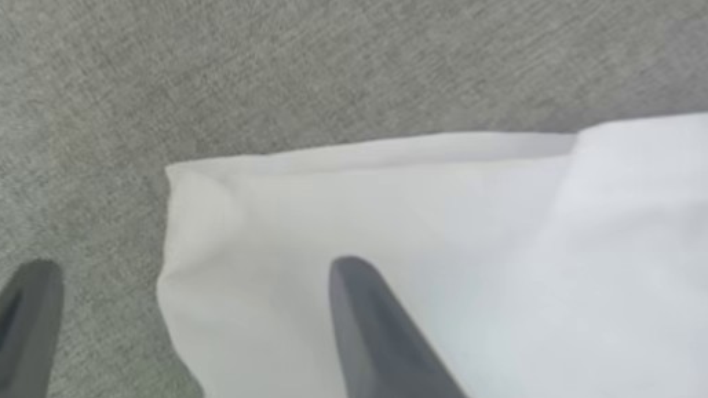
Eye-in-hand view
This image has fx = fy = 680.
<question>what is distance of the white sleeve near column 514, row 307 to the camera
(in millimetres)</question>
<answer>149 millimetres</answer>
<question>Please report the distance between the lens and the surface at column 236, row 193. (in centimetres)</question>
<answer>14.3 centimetres</answer>
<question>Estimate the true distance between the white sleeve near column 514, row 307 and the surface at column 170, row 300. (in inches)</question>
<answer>2.9 inches</answer>
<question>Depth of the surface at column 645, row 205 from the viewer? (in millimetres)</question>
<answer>150 millimetres</answer>
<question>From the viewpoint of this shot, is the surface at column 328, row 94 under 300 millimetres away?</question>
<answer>yes</answer>
